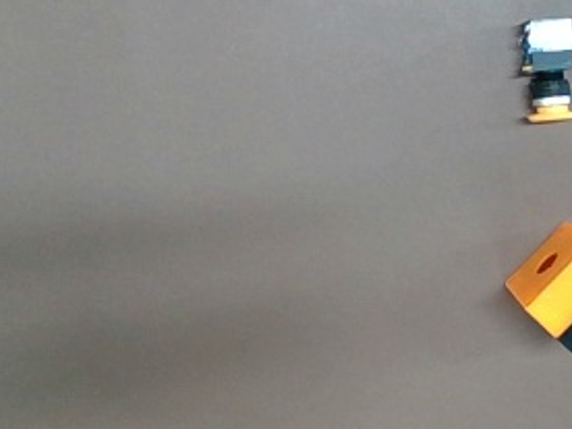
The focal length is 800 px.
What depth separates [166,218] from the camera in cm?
65.5

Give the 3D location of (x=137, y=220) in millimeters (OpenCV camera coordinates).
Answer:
(-117, 4, 657)

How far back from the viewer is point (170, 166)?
2.123 ft

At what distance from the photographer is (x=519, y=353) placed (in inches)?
25.93

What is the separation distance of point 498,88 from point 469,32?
0.164ft

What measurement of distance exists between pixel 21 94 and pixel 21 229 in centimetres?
10.7

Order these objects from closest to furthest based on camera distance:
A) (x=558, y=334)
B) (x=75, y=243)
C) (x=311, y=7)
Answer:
(x=558, y=334), (x=311, y=7), (x=75, y=243)

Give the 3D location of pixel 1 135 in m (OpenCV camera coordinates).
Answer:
(-0.223, -0.063, 0.650)

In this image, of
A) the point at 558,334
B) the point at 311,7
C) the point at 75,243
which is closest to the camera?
the point at 558,334

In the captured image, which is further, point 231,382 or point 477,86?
point 231,382

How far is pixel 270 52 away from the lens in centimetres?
62.7

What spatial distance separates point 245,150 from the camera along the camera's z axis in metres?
0.641

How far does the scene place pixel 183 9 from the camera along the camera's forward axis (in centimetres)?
62.4

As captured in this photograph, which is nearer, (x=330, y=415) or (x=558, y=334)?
(x=558, y=334)

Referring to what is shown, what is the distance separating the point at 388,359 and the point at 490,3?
30.0cm

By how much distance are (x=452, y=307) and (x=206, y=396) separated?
0.217 metres

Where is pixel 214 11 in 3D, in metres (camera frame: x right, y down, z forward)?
(-0.055, -0.158, 0.623)

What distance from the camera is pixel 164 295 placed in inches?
26.24

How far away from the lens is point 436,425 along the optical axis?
67.5cm

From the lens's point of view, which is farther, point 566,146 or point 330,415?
point 330,415

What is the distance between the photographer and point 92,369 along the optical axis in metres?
0.681

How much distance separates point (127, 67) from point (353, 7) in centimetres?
18.2

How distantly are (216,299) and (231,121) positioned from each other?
0.146 meters
